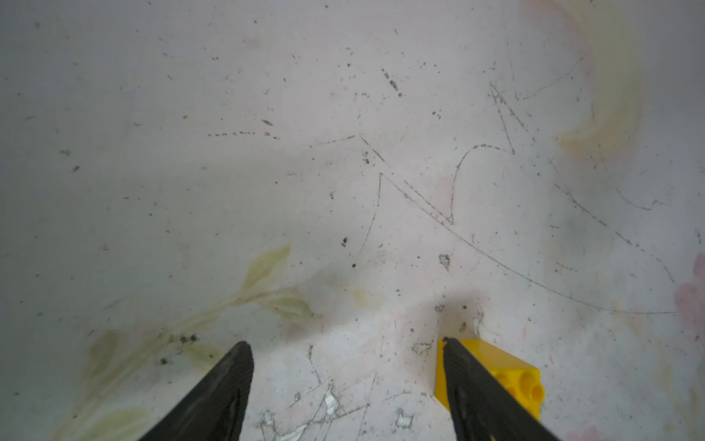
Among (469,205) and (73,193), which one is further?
(469,205)

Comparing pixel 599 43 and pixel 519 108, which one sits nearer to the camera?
pixel 519 108

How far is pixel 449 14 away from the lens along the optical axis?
0.561ft

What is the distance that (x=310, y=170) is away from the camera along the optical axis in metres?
0.137

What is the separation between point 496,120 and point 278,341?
0.193 meters

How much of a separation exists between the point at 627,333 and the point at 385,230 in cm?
22.0

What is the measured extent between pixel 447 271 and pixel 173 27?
19.6 centimetres

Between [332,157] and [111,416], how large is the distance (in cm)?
15.0

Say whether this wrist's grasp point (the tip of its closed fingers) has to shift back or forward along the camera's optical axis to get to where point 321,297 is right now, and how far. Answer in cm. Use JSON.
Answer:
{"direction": "forward", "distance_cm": 3.8}

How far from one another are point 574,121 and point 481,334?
0.571 ft

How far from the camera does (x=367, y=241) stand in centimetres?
14.3

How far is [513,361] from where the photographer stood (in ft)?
0.421

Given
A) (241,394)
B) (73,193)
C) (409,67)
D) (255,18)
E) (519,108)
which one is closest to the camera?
(241,394)

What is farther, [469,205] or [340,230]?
[469,205]

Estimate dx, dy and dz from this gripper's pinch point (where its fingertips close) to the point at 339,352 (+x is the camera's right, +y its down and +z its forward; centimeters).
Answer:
(-0.5, 1.9, 3.9)

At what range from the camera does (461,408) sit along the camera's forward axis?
8.3 cm

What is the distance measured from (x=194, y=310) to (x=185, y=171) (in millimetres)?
63

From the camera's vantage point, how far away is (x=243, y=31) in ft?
0.436

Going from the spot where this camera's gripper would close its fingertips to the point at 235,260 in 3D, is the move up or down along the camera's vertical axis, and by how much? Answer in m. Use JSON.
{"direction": "up", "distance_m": 0.029}

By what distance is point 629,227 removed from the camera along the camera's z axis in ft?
0.673

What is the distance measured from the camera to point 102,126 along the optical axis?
11.3 centimetres

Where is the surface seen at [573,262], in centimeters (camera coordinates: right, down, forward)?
(16.9, 3.3, 18.5)

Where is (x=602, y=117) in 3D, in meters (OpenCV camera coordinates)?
(0.213, -0.076, 0.206)

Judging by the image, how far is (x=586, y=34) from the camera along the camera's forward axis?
0.684 ft

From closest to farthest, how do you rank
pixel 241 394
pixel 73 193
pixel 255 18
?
pixel 241 394 < pixel 73 193 < pixel 255 18

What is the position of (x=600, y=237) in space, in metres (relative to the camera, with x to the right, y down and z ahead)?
(0.199, 0.017, 0.195)

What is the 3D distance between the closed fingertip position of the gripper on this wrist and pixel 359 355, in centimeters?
4.7
